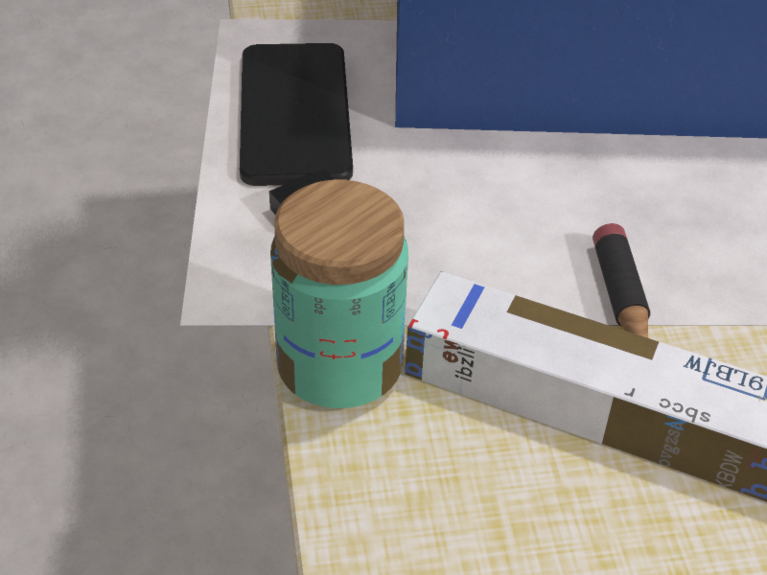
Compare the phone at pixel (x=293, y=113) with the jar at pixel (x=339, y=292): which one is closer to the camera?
the jar

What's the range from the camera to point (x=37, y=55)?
1879 millimeters

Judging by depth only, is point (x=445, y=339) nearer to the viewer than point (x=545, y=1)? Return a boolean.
true

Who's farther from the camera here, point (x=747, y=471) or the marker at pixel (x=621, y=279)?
the marker at pixel (x=621, y=279)

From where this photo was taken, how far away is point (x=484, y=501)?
566 millimeters

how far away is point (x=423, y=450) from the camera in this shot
586 millimeters

